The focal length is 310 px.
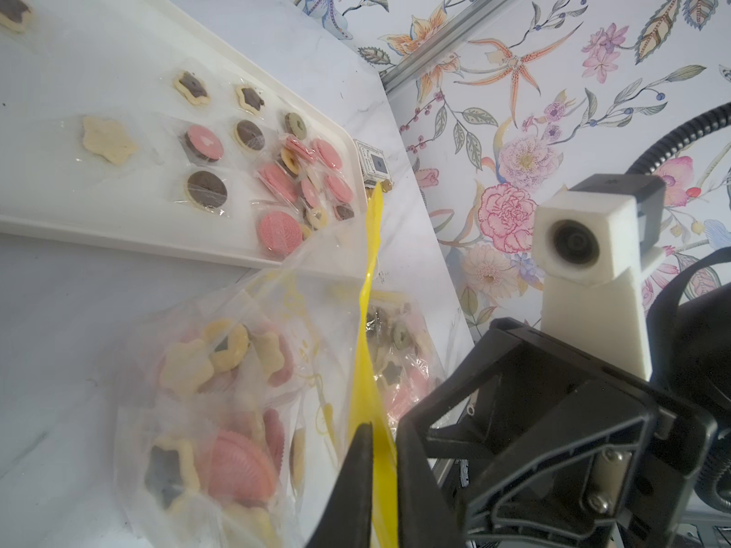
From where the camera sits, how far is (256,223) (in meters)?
0.30

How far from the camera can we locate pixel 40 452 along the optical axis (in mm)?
167

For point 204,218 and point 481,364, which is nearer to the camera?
point 481,364

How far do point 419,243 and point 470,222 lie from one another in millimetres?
198

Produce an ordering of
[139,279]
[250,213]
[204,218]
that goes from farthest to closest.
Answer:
[250,213] > [204,218] > [139,279]

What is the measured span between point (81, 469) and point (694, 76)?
0.89 m

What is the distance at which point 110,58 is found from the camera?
24.5 cm

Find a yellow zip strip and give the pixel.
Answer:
[364, 379]

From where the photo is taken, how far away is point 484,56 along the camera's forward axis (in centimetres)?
67.0

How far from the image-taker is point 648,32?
512mm

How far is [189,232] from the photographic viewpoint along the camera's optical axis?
0.825 ft

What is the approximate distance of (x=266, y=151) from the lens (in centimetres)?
33.9

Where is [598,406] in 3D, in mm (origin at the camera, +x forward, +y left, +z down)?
(111, -88, 47)

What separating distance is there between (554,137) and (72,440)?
0.79 meters

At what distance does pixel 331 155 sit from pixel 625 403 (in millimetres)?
401

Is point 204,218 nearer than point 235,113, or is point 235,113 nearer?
point 204,218

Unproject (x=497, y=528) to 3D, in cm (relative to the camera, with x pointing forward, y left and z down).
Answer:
(10.4, -4.6, 8.2)

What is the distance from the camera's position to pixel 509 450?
4.15 inches
